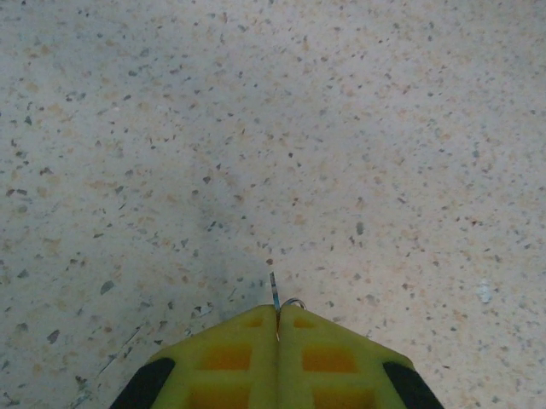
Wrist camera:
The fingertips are 2 cm off the floor.
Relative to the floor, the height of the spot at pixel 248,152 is 0 cm.
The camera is 12 cm above the floor.
